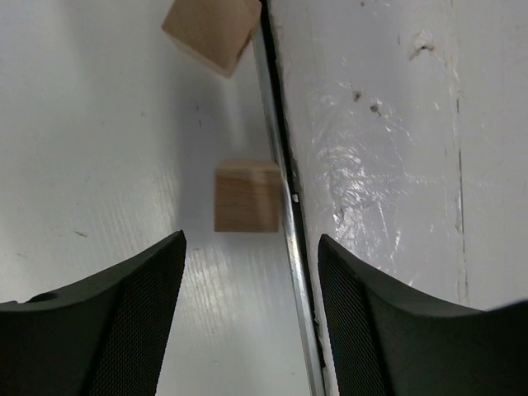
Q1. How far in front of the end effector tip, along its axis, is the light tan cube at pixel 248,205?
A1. Around 9 mm.

